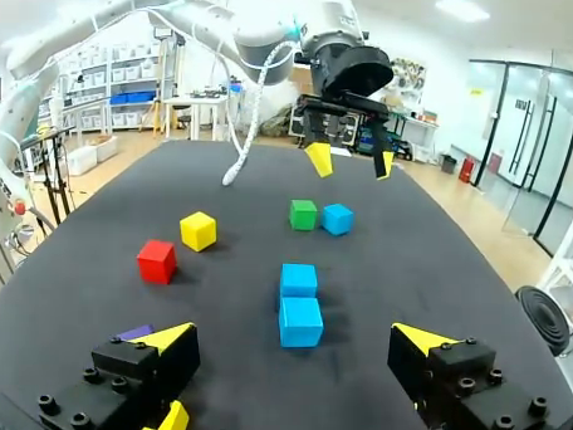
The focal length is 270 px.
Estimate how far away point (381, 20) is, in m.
3.182
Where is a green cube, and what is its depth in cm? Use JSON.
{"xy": [302, 209], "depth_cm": 35.0}
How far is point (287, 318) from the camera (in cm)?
19.3
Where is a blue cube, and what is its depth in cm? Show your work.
Location: (299, 313)
Edge pixels: (279, 322), (322, 322)
Size in the image = 322 - 279 = 43 px
Physical size ≈ 3.2 cm
Depth = focal length * physical size / size in the image = 270 * 3.2 / 43 = 20.1 cm
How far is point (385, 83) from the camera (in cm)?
28.8
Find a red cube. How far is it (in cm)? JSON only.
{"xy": [157, 257], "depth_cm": 22.3}
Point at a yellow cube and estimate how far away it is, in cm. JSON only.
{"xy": [199, 228], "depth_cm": 27.4}
